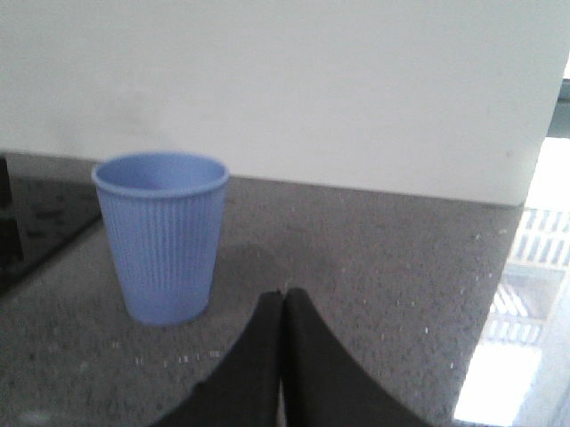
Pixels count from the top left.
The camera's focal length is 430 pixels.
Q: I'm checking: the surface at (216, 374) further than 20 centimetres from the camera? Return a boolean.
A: False
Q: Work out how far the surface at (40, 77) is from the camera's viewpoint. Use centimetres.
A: Roughly 55.9 centimetres
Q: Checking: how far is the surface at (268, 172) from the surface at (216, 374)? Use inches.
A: Roughly 20.0 inches
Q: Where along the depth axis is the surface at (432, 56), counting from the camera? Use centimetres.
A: Roughly 49.6 centimetres
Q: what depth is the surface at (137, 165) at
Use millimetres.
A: Roughly 292 millimetres
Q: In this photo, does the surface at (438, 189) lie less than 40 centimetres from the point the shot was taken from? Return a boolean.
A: False
